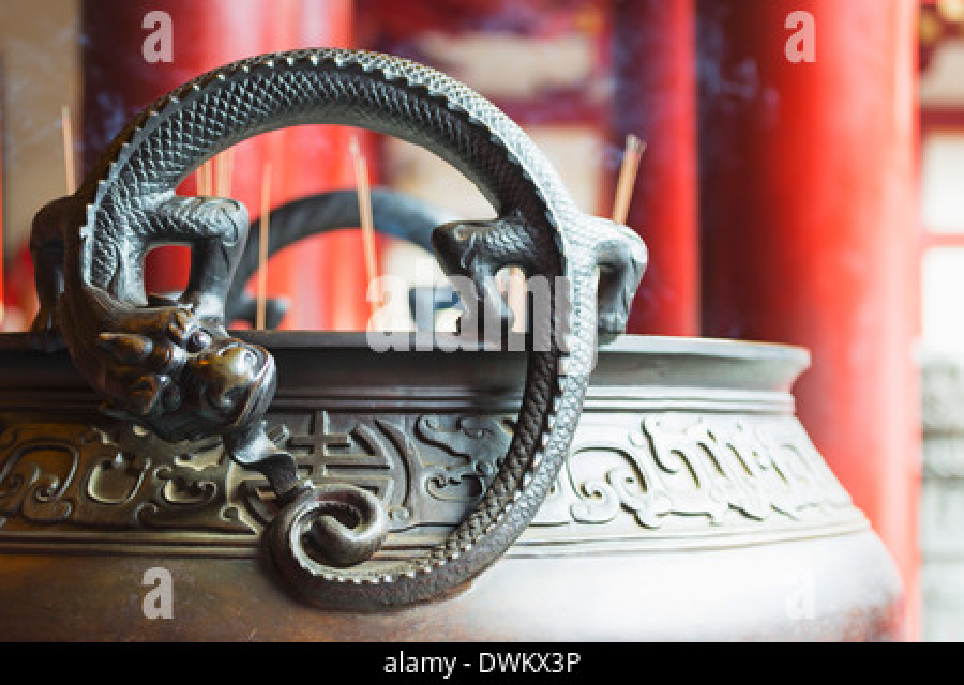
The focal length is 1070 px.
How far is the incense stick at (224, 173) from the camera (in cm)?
216.6
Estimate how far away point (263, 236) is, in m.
1.328
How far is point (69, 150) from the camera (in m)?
2.410
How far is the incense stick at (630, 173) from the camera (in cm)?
368.0
